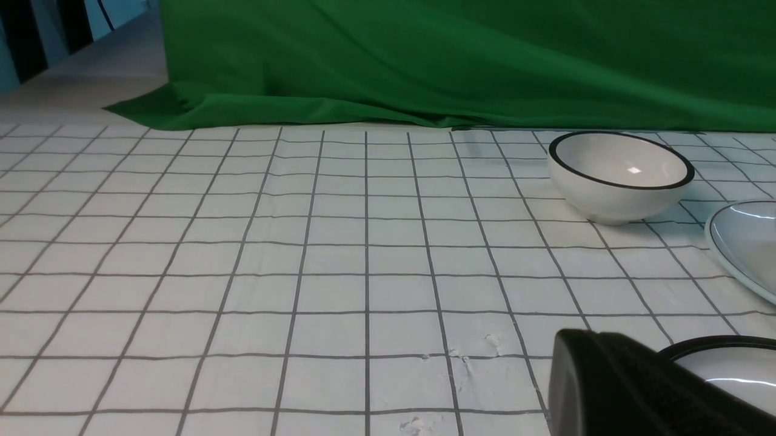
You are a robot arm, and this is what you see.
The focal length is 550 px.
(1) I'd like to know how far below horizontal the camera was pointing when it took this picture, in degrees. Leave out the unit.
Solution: 31
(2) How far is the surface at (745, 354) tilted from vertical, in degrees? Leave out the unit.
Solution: 33
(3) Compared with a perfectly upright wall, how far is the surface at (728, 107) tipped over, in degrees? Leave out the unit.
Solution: 28
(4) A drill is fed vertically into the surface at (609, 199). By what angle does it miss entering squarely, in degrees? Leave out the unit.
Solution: 65
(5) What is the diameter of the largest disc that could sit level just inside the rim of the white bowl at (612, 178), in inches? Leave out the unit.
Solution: 4.1
